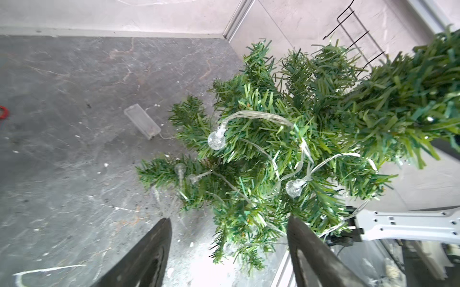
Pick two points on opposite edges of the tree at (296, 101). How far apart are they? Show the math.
Physical size ≈ 19.7 cm
Opposite edges: (255, 44), (368, 199)
Size in the image = √((368 - 255)² + (199 - 44)²) = 192 px
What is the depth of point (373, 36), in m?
0.502
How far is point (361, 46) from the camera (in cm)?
52.6
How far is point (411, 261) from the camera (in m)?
0.785
